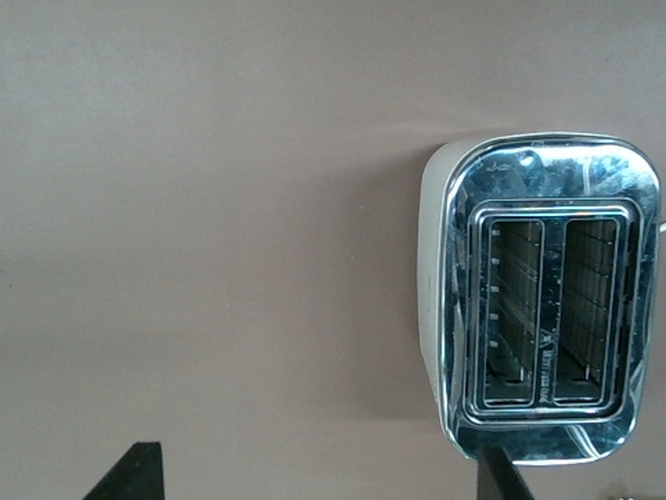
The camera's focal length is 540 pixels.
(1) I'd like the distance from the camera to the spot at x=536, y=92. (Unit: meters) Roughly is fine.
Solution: Looks like 0.51 meters.
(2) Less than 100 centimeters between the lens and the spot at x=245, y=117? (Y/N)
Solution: Y
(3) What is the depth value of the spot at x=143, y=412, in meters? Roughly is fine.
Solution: That's 0.60 meters.
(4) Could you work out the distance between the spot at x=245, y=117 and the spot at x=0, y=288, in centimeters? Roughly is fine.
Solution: Close to 32 centimeters.
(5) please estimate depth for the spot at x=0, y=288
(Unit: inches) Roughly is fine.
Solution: Roughly 23 inches.
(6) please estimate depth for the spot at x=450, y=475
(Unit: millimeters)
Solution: I'd estimate 600 millimeters.
